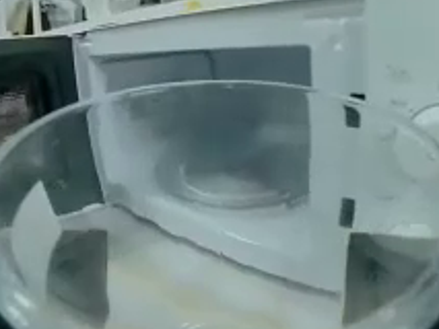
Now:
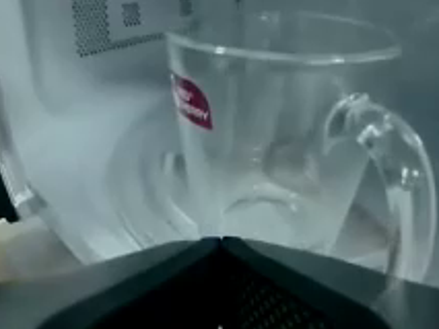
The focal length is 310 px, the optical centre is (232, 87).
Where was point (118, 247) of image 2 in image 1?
[160, 205]
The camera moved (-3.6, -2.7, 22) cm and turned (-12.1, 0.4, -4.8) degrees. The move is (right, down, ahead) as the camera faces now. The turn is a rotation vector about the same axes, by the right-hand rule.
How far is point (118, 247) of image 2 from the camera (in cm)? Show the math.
In image 1: (160, 205)
Lens distortion: too large to triangulate
Depth ≈ 14.3 cm
